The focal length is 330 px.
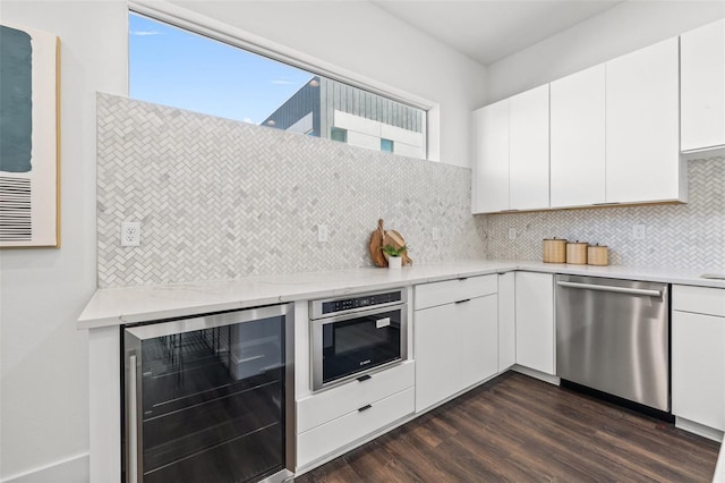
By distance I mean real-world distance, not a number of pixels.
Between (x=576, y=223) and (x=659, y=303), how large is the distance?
1.09 metres

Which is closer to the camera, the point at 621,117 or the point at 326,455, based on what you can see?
the point at 326,455

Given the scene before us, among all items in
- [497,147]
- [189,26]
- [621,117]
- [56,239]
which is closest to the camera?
[56,239]

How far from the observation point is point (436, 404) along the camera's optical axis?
7.12 feet

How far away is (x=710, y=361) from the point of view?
1860 millimetres

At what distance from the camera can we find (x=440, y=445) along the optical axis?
1837mm

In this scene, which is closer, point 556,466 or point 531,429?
point 556,466

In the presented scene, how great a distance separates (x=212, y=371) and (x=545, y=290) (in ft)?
7.82

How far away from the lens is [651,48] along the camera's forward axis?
2.26 metres

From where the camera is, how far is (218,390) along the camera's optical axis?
4.25 ft

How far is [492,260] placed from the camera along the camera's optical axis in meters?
3.47

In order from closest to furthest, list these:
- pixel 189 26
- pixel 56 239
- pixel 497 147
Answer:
pixel 56 239 < pixel 189 26 < pixel 497 147

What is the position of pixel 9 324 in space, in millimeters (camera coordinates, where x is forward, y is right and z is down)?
(1413, -1511, 356)

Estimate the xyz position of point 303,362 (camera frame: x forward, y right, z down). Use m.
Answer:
(1.53, -0.28, 0.56)

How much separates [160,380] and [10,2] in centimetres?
172

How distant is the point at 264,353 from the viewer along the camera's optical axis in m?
1.42

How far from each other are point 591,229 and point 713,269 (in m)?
0.79

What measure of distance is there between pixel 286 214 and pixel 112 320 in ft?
3.96

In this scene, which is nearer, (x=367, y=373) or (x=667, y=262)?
(x=367, y=373)

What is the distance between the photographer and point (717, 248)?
88.6 inches

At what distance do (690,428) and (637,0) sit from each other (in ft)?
9.98

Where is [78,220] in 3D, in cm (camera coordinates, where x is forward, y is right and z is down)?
(155, -133, -10)

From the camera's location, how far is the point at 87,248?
1566mm
